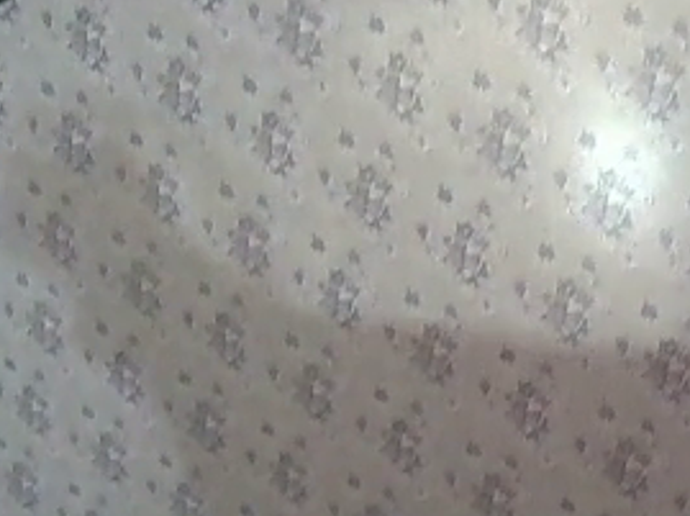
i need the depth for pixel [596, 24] 67.0 cm
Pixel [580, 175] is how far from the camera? 69.6 cm
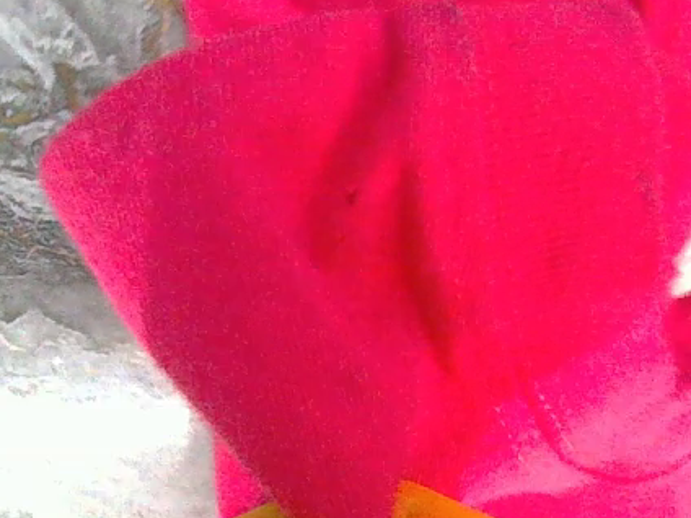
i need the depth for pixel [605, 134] 10.7 cm
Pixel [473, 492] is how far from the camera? 13.2 cm
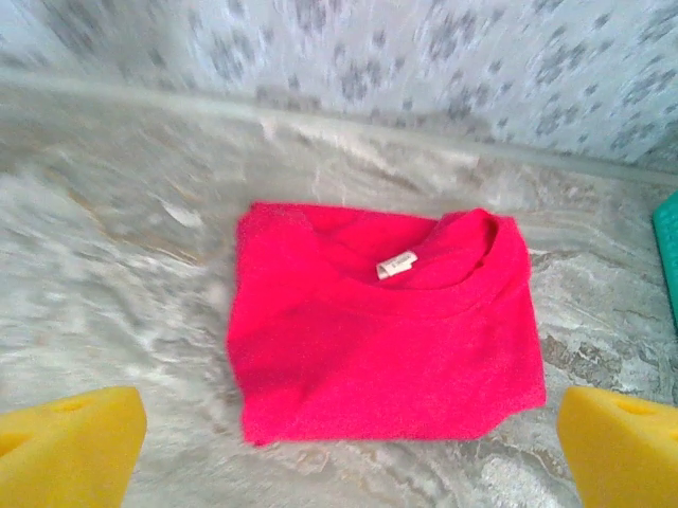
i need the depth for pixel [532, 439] 33.5 cm
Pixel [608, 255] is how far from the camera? 44.7 cm
